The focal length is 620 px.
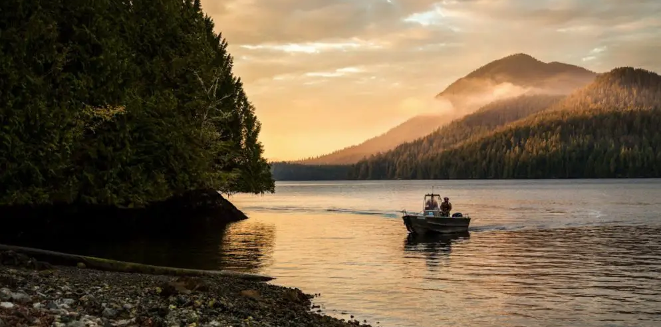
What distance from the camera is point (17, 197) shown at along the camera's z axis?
3181cm

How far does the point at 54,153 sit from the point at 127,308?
21129 millimetres

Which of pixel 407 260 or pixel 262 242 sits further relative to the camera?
pixel 262 242

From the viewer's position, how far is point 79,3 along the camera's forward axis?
3738cm

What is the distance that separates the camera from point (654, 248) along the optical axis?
4525 centimetres

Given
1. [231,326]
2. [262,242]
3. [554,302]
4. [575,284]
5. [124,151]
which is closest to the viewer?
[231,326]

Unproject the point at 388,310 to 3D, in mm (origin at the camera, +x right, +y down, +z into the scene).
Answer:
(2172, 5501, 23052)

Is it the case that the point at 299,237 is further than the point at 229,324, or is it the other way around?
the point at 299,237

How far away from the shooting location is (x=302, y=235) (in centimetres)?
5716

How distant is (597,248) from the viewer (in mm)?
45775

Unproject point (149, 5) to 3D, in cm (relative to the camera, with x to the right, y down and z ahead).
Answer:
(-1473, -1283, 5013)

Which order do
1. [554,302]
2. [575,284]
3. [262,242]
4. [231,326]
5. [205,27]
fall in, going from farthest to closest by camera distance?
[205,27]
[262,242]
[575,284]
[554,302]
[231,326]

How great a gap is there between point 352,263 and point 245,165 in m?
35.1

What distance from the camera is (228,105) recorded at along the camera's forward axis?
226 ft

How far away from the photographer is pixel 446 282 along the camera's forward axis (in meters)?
30.0

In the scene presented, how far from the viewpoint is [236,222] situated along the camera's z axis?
7555 cm

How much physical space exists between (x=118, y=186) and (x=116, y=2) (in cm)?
1431

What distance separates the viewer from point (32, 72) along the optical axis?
33355 mm

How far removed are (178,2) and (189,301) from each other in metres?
40.8

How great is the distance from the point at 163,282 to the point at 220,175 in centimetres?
3797

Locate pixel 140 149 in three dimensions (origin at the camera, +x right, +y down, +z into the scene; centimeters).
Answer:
(-1273, -96, 4136)

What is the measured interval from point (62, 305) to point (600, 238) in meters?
50.1

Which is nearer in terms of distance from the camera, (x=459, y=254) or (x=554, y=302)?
(x=554, y=302)
